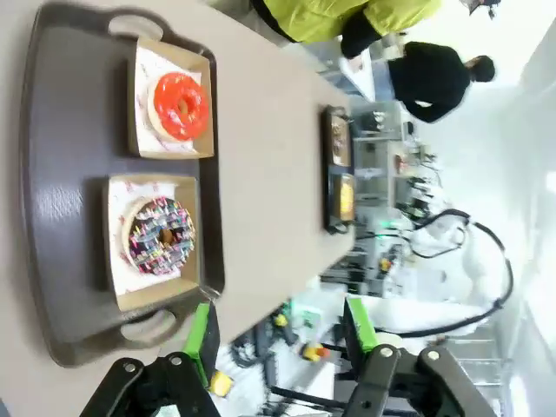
Question: Which one is closer up, point (x=54, y=254) or point (x=302, y=124)?
Answer: Point (x=54, y=254).

Question: What's the depth of point (x=15, y=221) in this frame? (Unit: cm)
Answer: 22.1 cm.

Question: What's the depth to point (x=171, y=67)? (Unit: cm)
Answer: 37.5 cm from the camera.

Question: Distance of point (x=467, y=23) from the lens? (Unit: cm)
Answer: That's 318.4 cm.

